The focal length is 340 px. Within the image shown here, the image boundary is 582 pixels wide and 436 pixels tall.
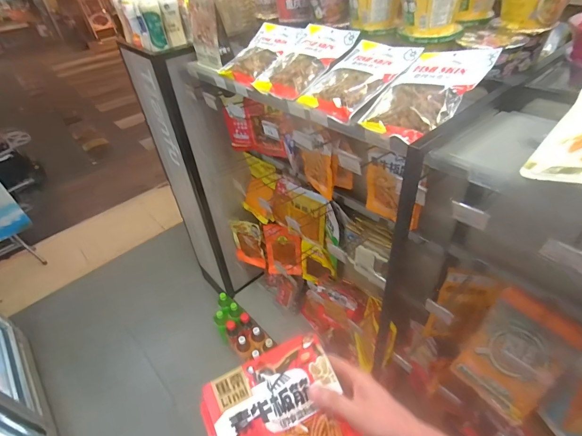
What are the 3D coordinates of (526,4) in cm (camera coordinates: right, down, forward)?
(47.8, -43.4, 68.7)

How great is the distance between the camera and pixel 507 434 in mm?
884

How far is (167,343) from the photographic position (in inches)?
67.20

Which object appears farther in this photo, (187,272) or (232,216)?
(187,272)

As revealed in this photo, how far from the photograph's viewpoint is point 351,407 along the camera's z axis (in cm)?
38.4

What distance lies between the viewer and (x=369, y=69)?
71.4 centimetres

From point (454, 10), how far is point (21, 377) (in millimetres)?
1983

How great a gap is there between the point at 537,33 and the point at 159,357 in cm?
185.1

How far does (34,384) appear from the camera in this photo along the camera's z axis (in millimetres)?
1372

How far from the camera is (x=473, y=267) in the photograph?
0.87 metres

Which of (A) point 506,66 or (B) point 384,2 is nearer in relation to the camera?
(A) point 506,66

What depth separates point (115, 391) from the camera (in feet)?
4.99

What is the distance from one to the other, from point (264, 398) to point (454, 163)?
1.459 feet

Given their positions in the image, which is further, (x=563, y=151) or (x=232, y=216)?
(x=232, y=216)

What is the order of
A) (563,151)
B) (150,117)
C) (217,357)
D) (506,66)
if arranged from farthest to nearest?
(217,357) > (150,117) > (506,66) > (563,151)

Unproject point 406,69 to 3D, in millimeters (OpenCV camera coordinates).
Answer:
(233, -300, 681)

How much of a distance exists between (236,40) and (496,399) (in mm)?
1345

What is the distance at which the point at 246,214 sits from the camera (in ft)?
4.75

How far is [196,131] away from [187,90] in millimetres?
155

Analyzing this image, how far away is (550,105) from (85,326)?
1855 millimetres

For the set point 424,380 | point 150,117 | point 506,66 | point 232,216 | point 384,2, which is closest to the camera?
point 506,66

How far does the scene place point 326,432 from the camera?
0.40 m

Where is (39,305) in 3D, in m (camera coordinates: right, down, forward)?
(-1.078, 0.377, 1.449)
